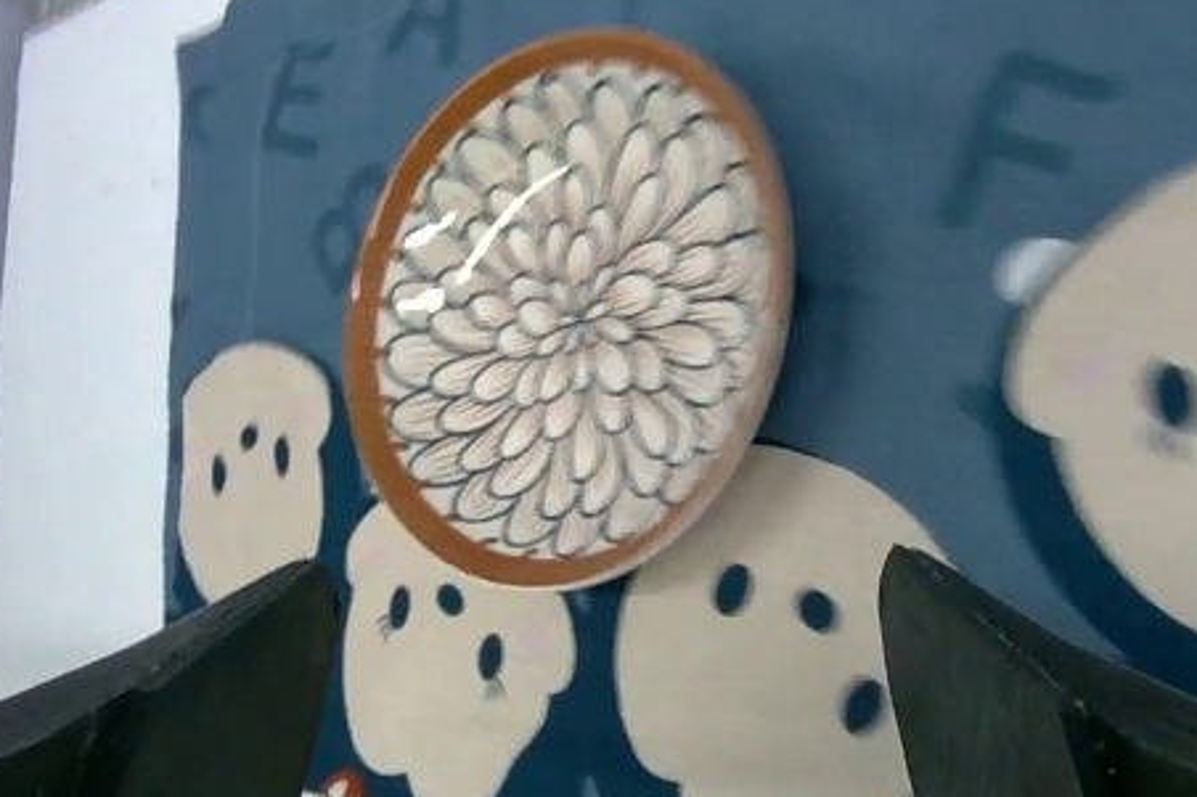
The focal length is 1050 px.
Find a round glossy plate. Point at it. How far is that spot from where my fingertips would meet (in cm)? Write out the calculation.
Where the fingertips would meet: pixel (606, 580), depth: about 14.9 cm
Round glossy plate: pixel (570, 303), depth: about 40.0 cm
Forward = object depth - fingertip depth = 40.0 - 14.9 = 25.1 cm
Right of the fingertips: about -2.2 cm
Down from the fingertips: about -7.3 cm
Distance = sqrt(forward^2 + right^2 + down^2) = sqrt(25.1^2 + (-2.2)^2 + (-7.3)^2) = 26.2 cm
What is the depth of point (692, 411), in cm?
36.1
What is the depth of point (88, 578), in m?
0.60
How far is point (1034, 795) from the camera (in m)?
0.10
